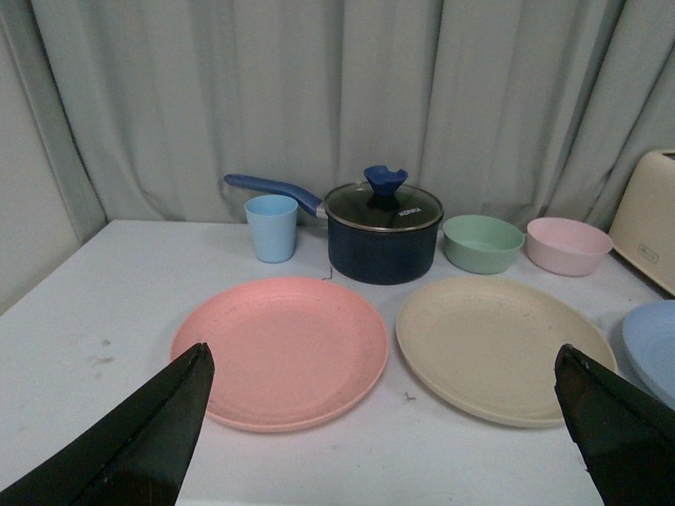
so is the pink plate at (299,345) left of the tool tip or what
Yes
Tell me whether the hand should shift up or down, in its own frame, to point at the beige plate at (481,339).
down
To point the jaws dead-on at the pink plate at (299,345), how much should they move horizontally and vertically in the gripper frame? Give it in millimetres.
51 to the left / 248 down
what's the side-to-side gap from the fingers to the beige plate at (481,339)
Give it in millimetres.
157 to the right
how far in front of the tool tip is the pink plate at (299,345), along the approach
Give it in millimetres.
281
